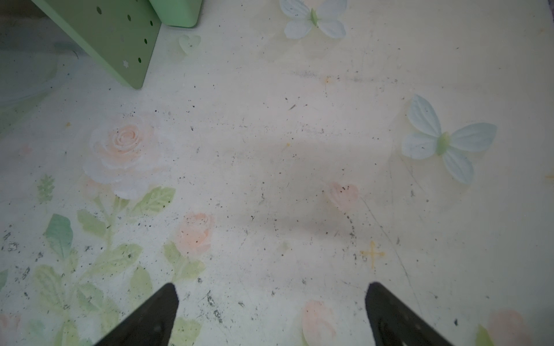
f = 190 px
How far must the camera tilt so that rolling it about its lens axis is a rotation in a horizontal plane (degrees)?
17°.
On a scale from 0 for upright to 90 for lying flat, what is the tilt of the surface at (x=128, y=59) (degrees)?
3°.
